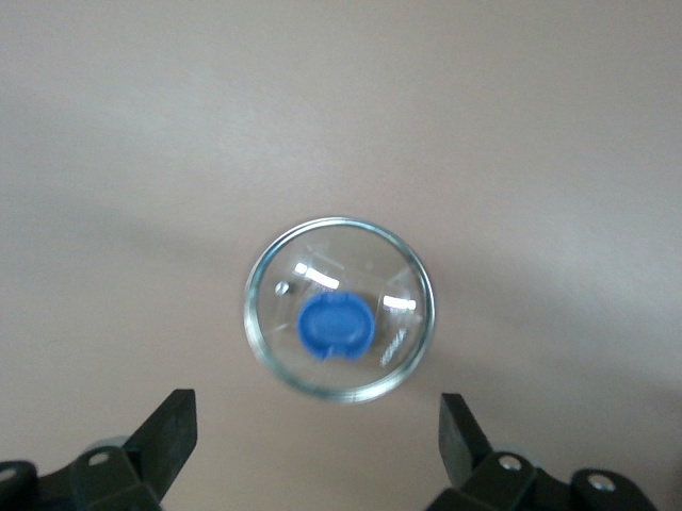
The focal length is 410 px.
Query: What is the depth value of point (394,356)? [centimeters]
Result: Around 37.9 cm.
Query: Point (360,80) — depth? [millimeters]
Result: Around 352 mm.
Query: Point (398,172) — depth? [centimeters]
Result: Around 36.0 cm.
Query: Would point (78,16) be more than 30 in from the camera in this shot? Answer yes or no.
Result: No.
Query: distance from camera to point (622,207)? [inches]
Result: Around 13.9 in.
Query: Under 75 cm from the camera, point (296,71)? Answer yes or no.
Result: Yes.
